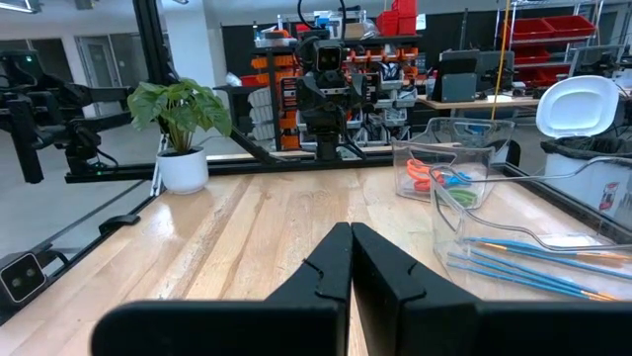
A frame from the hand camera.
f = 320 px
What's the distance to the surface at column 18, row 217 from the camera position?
Depth: 110.1in.
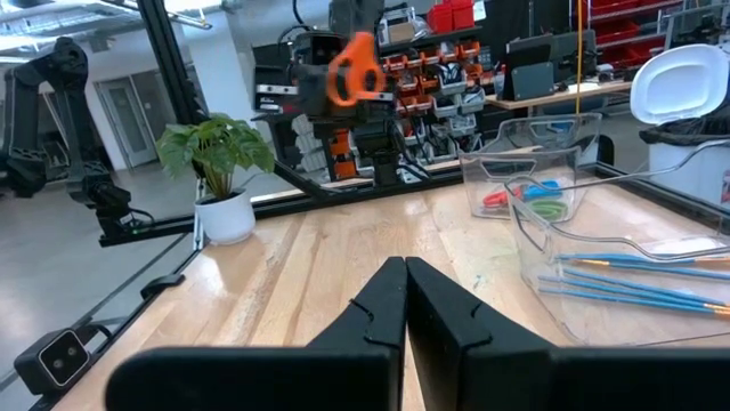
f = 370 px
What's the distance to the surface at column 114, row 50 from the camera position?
Depth: 183.7in.
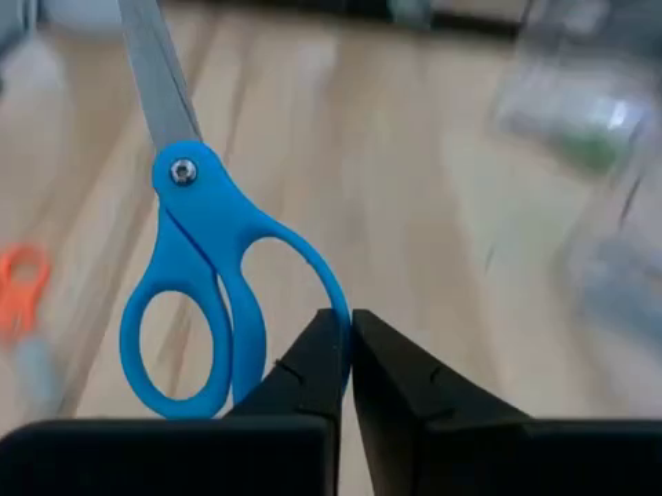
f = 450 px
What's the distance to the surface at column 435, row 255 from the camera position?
Depth: 13.0in.
